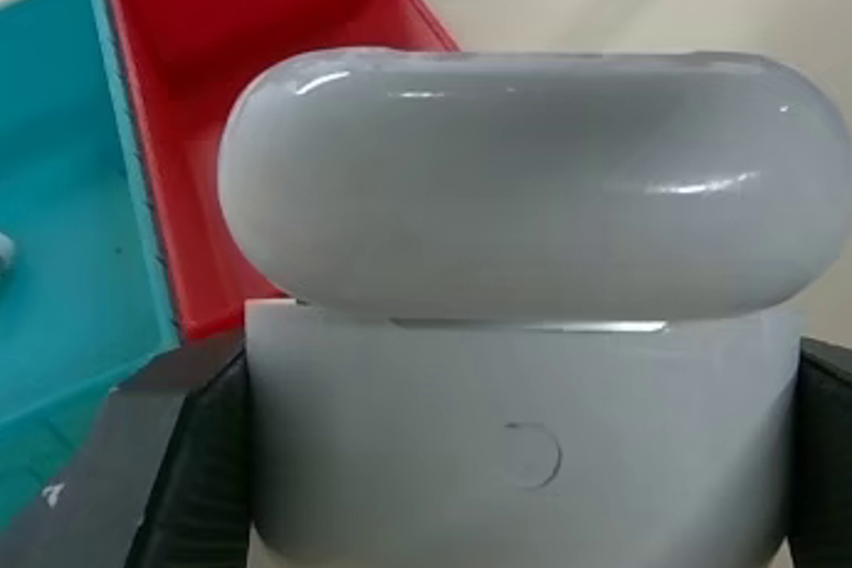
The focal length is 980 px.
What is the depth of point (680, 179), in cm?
7.7
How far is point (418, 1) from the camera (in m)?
0.320
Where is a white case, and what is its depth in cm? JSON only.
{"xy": [524, 337], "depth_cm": 8.4}
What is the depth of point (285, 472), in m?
0.088
